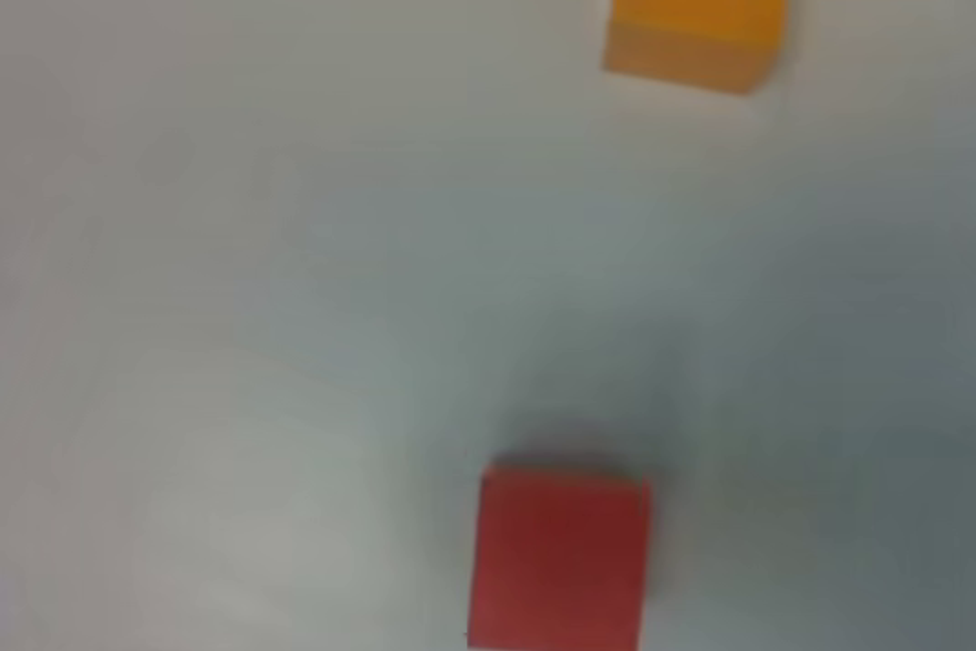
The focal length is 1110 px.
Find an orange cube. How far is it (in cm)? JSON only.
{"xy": [694, 35], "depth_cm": 25.2}
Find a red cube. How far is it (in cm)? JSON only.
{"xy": [560, 566], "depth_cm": 25.1}
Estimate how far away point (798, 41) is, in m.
0.294
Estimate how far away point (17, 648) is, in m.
0.281
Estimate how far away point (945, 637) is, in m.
0.296
